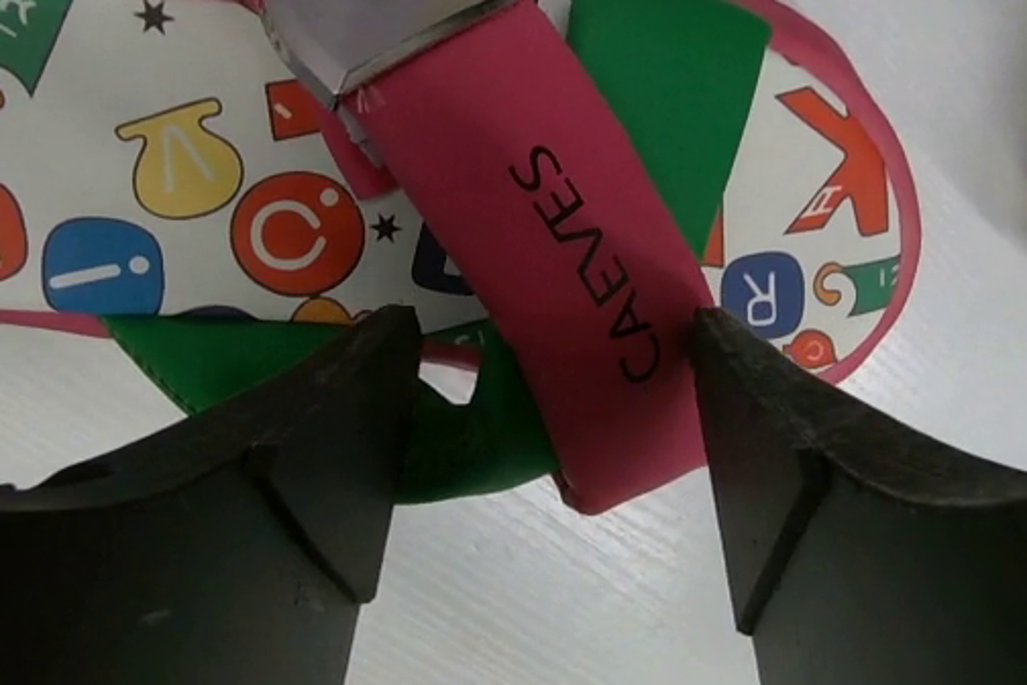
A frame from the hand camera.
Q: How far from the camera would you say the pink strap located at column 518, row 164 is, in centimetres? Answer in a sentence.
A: Relative to the camera, the pink strap located at column 518, row 164 sits at a depth of 12.8 cm.
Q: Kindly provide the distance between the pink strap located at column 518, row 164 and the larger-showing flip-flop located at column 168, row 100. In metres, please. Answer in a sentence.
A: A string stretched from the pink strap located at column 518, row 164 to the larger-showing flip-flop located at column 168, row 100 would measure 0.075 m.
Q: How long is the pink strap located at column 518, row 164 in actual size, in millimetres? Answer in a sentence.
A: Based on the photo, the length of the pink strap located at column 518, row 164 is estimated at 86 mm.
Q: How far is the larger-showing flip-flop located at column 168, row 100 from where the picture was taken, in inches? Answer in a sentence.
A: The camera is separated from the larger-showing flip-flop located at column 168, row 100 by 6.0 in.
